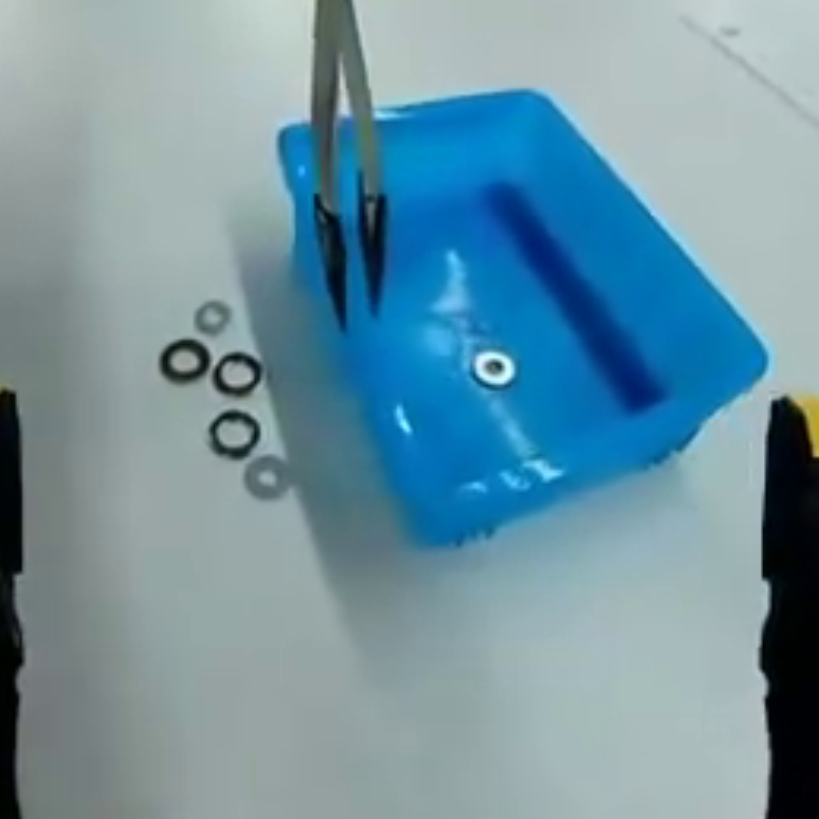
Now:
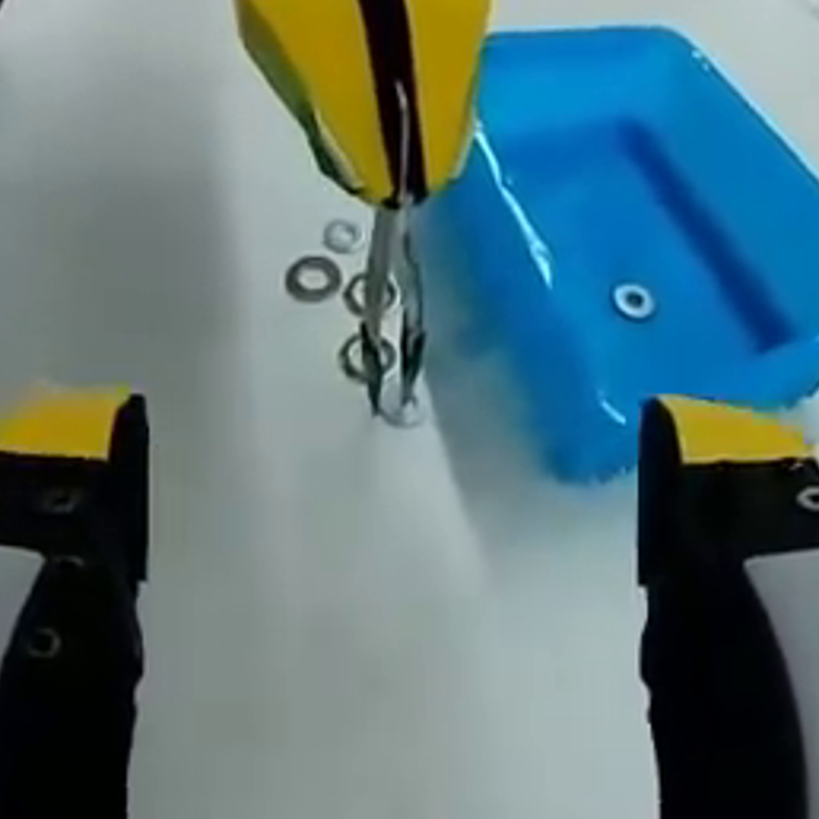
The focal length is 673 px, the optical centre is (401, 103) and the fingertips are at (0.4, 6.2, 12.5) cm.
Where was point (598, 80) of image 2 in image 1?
[467, 147]
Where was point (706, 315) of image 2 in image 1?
[572, 378]
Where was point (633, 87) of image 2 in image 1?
[502, 150]
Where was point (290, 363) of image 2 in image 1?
[162, 441]
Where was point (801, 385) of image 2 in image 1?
[670, 442]
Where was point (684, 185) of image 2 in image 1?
[552, 244]
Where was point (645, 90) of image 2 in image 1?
[514, 153]
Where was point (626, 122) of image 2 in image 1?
[496, 184]
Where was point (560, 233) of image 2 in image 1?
[423, 303]
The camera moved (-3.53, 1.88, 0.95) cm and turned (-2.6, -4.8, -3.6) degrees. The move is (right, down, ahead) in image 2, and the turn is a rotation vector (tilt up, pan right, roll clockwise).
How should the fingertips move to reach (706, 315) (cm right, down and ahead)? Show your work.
In image 1: (572, 378)
Lens distortion: too large to triangulate
Depth by eye ≈ 22.0 cm
Right of the camera ≈ 11.2 cm
Down from the camera ≈ 7.8 cm
Offset = (right, down, depth) - fingertips = (11.2, 7.8, 22.0) - (0.4, 6.2, 12.5) = (10.8, 1.6, 9.5) cm
Between the fingers? no
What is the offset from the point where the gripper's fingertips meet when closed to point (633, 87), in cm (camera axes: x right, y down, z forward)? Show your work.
In image 1: (502, 150)
Lens distortion: too large to triangulate
Depth by eye ≈ 29.5 cm
Right of the camera ≈ 10.6 cm
Down from the camera ≈ -0.8 cm
Offset = (right, down, depth) - fingertips = (10.6, -0.8, 29.5) - (0.4, 6.2, 12.5) = (10.2, -7.0, 17.0) cm
Between the fingers? no
